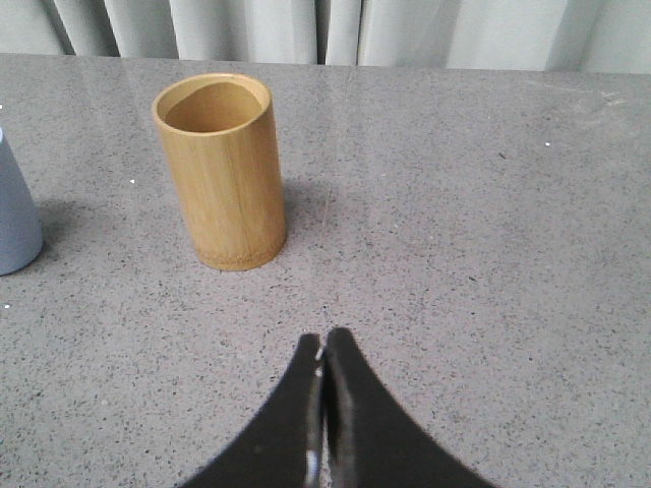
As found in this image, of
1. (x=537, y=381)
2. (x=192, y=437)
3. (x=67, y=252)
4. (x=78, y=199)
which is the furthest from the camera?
(x=78, y=199)

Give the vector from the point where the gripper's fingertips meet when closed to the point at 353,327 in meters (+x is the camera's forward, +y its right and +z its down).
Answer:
(0.237, 0.019, 0.036)

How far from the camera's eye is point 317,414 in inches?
3.22

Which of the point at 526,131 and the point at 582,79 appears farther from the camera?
the point at 582,79

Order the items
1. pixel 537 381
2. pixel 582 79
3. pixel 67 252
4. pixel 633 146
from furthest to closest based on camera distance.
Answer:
pixel 582 79, pixel 633 146, pixel 67 252, pixel 537 381

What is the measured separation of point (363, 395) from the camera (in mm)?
84

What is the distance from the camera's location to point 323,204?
450mm

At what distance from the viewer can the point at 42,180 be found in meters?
0.481

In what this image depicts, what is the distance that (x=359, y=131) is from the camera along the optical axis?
535 millimetres

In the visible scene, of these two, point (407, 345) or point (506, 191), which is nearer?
point (407, 345)

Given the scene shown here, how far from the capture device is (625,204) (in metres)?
0.443

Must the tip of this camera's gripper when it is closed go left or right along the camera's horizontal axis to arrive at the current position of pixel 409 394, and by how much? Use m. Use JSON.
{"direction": "right", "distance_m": 0.052}

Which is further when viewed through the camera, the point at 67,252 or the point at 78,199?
the point at 78,199

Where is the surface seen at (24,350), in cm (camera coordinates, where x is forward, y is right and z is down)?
(34.5, -20.3, 8.1)

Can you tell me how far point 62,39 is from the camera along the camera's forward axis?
678mm

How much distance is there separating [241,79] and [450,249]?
0.209 m

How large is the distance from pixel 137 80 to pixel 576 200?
50.8 cm

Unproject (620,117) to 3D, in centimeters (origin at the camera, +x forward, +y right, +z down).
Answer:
(54.5, 32.2, -12.4)

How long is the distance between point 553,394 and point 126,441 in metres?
0.262

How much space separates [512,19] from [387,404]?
0.633 meters

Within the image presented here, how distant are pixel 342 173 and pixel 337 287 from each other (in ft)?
0.469

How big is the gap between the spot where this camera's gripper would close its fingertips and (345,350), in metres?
0.017

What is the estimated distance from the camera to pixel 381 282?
1.258 ft

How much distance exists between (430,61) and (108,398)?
0.557 meters

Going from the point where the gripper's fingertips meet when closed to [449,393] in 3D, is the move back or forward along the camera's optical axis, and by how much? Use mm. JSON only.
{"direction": "forward", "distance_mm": 201}

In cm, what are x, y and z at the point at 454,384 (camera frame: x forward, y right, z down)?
(32.2, 8.4, 9.8)

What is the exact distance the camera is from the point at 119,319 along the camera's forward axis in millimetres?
362
